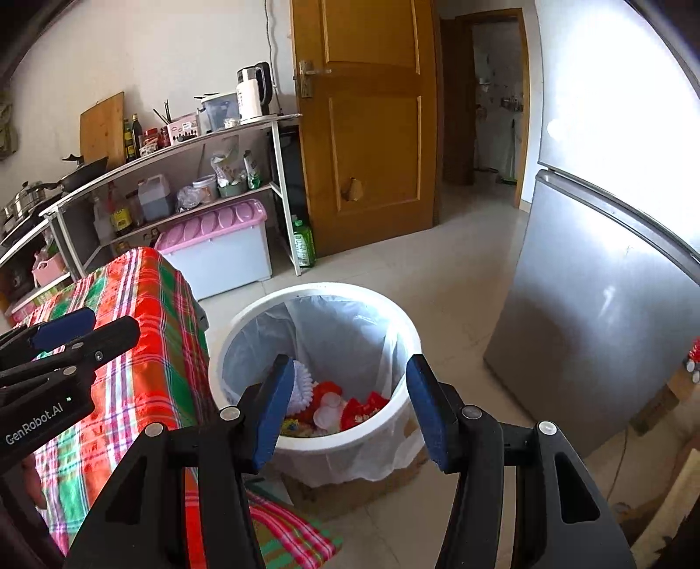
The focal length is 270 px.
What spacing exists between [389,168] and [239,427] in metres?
1.392

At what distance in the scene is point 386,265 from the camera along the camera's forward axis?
128.5 cm

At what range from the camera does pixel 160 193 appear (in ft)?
3.200

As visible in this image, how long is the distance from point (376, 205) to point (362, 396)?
1.128m

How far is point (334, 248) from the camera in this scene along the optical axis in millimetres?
1362

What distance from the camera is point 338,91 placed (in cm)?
93.1

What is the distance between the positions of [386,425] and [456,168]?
2765 mm

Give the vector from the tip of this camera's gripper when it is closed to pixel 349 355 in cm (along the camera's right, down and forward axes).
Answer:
(0.1, 5.7, 27.8)

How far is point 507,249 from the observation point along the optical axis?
139.4 centimetres

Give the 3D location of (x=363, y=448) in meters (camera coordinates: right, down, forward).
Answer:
(0.015, 0.144, 0.223)

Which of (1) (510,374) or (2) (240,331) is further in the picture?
(1) (510,374)

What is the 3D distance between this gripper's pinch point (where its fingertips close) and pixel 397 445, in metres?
0.193

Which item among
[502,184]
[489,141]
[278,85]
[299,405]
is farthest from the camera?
[502,184]

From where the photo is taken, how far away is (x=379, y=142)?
3.786 feet

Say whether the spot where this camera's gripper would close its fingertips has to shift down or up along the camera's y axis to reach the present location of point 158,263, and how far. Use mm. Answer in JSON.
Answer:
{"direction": "up", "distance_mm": 98}

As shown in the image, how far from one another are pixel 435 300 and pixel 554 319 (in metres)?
0.605

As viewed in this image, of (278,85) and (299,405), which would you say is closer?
(299,405)

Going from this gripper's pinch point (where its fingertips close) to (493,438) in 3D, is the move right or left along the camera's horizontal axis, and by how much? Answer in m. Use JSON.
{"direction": "right", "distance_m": 0.040}

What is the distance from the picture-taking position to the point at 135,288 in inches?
12.92

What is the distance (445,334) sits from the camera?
0.915 metres

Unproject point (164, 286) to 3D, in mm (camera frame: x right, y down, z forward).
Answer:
(-323, -15, 394)

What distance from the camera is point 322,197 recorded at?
1.201 m

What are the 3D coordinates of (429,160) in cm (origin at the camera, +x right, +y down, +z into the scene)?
(45.6, -74.4, 132.2)

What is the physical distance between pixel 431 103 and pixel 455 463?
1.553m

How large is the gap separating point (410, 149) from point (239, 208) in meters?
0.913

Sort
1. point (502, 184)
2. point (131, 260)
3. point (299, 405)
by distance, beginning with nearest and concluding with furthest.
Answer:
point (299, 405), point (131, 260), point (502, 184)

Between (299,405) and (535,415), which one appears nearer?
(299,405)
